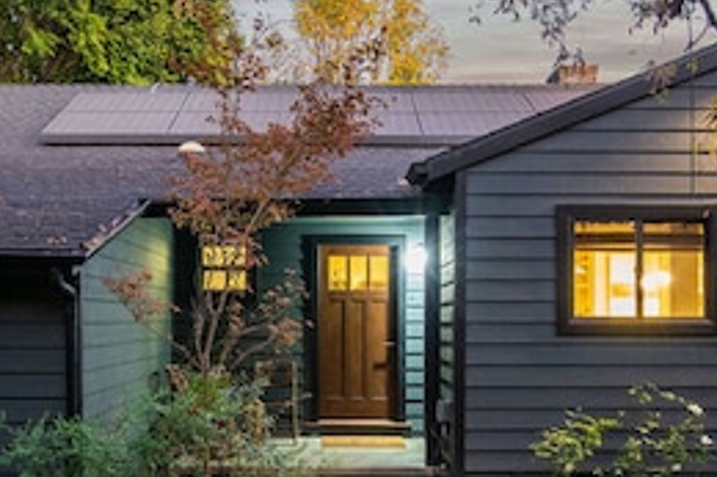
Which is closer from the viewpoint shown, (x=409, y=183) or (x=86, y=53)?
(x=409, y=183)

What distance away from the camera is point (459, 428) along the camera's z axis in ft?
25.9

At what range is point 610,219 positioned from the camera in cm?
795

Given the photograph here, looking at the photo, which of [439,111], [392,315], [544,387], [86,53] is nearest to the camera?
[544,387]

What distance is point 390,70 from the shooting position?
885 inches

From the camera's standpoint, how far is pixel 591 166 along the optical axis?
8.01 m

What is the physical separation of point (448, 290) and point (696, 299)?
219 cm

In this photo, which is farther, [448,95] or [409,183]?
[448,95]

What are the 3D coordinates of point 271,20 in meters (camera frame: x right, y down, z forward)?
(-0.84, -2.03, 8.90)

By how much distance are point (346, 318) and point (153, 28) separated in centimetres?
1179

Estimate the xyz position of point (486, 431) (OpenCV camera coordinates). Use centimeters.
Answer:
(108, 166, 779)

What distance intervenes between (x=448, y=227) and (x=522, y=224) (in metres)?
1.28

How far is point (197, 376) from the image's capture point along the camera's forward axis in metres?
7.74

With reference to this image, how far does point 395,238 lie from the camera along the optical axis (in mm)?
10342

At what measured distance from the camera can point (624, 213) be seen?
7955 millimetres

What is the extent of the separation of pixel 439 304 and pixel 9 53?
1535cm

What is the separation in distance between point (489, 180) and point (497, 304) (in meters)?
1.06

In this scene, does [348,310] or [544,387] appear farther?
[348,310]

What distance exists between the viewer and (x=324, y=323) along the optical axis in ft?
33.6

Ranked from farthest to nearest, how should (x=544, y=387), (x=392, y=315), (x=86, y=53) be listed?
(x=86, y=53), (x=392, y=315), (x=544, y=387)

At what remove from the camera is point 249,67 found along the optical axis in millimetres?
9375

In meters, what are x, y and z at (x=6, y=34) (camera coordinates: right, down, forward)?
(-7.82, -4.47, 20.52)

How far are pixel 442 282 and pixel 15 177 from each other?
4511 mm
